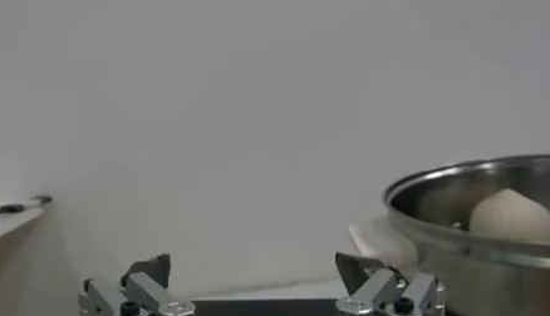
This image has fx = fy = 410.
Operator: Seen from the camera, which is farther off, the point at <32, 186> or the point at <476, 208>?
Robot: The point at <32, 186>
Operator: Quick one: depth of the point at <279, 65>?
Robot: 68.6cm
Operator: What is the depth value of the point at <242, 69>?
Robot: 68.3cm
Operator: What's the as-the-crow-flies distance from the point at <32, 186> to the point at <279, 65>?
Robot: 47.7cm
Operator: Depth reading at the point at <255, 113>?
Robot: 69.6cm
